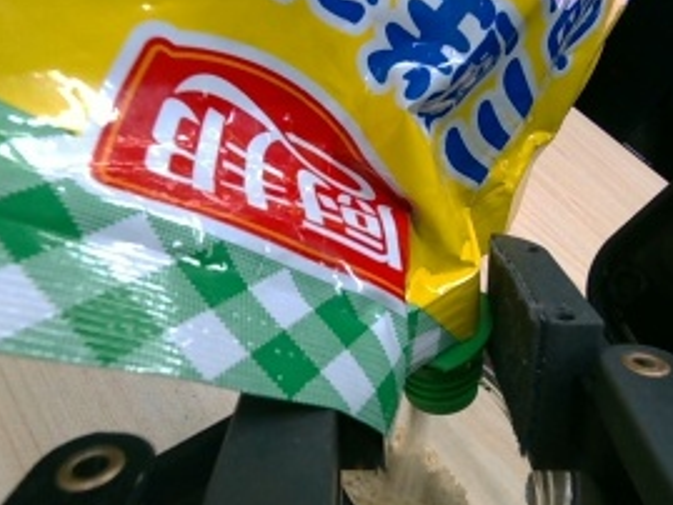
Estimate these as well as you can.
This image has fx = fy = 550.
the point at column 271, row 73 camera distance (mm): 68
the point at column 48, row 391 or the point at column 429, row 323 farther away: point at column 48, row 391
the point at column 429, row 323 → the point at column 651, row 178 length (mm): 474
distance from camera to the point at column 308, row 73 (mm): 70
